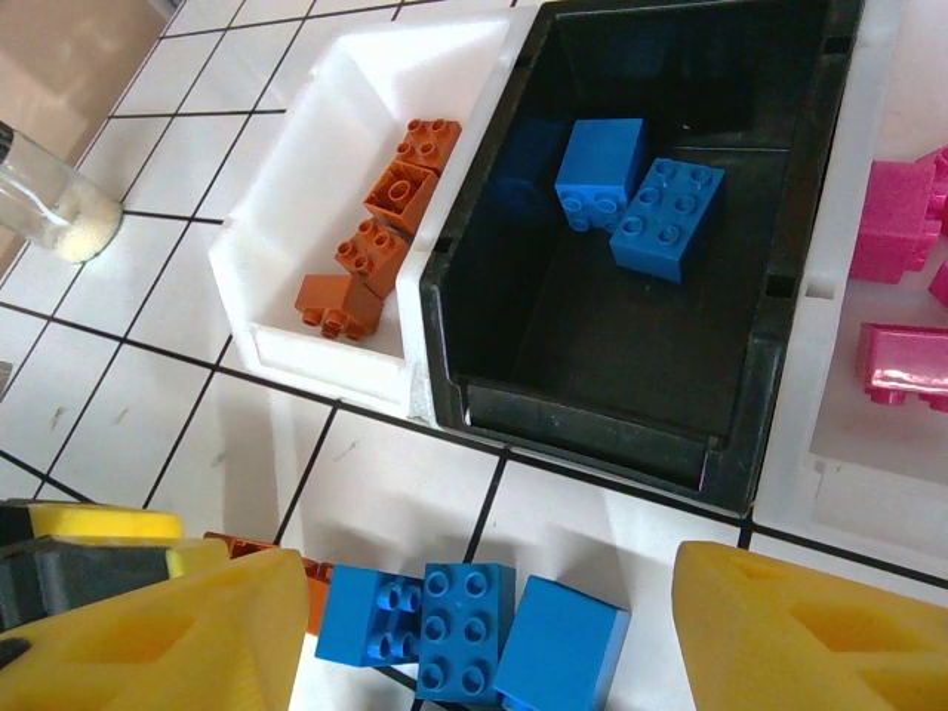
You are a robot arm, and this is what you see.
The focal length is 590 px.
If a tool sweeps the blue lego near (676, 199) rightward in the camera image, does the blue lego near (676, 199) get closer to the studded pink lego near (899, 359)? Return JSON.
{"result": "yes"}
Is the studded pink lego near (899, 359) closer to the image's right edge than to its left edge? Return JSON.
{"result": "yes"}
